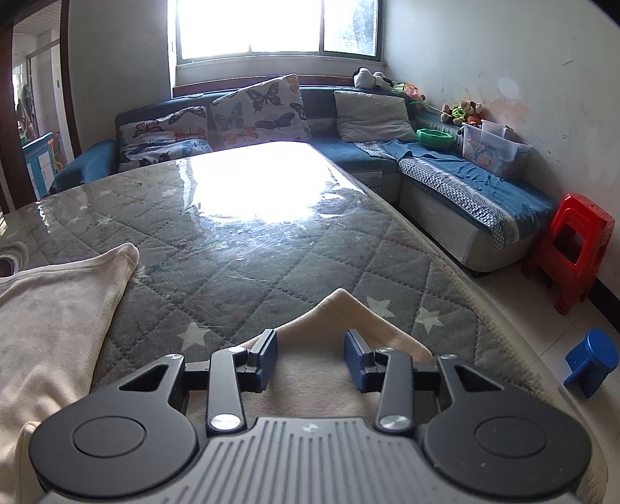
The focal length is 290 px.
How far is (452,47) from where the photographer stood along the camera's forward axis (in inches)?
61.81

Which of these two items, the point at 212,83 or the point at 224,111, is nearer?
the point at 224,111

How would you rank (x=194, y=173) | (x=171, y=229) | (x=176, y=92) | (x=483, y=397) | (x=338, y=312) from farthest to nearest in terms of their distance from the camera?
(x=176, y=92) → (x=194, y=173) → (x=171, y=229) → (x=338, y=312) → (x=483, y=397)

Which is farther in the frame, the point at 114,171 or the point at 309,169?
the point at 114,171

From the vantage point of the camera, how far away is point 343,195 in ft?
1.132

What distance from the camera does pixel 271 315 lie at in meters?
0.192

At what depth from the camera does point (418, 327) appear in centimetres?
18.5

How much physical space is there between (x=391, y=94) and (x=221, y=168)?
6.889ft

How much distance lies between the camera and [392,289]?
215 millimetres

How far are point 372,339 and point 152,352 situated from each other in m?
0.140

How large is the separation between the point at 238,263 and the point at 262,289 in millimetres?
40

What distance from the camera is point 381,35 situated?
2.252 metres

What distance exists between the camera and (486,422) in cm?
5.0

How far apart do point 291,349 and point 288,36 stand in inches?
118.63

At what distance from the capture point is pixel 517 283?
124.7 centimetres

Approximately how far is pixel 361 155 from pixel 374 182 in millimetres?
175

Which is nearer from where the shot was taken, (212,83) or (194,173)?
(194,173)

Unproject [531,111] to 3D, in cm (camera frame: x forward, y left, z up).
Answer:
(119.9, -139.3, 99.5)

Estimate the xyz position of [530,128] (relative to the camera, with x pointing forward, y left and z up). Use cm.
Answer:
(126.3, -139.7, 89.0)

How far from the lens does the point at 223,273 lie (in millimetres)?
225

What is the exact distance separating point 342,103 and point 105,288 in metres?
2.085

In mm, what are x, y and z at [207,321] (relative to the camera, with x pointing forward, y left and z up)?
(185, 71, -36)

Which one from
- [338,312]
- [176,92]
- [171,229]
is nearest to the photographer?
[338,312]
